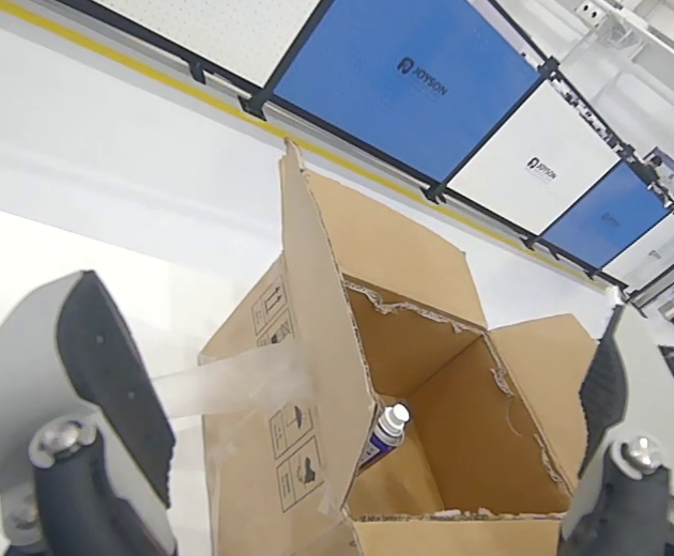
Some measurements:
Please give distance of point (499, 192) from point (571, 170).
Options: 0.60m | 0.93m | 1.43m | 0.39m
0.60m
Between point (457, 93) and point (604, 245), how far is it?
Options: 2.43m | 1.53m
2.43m
Along the viewing direction, how far away is point (604, 245)?
Options: 4.46m | 7.07m | 11.22m
4.46m
Work out which of point (499, 192) and point (453, 384) is closer to the camera.
Options: point (453, 384) | point (499, 192)
point (453, 384)
In the actual world, point (453, 384) is how far from point (385, 231)?
Options: 0.21m | 0.10m | 0.14m
0.21m
Depth estimate for point (385, 231), please.
Options: 1.55m | 0.94m | 2.55m | 0.57m
0.57m
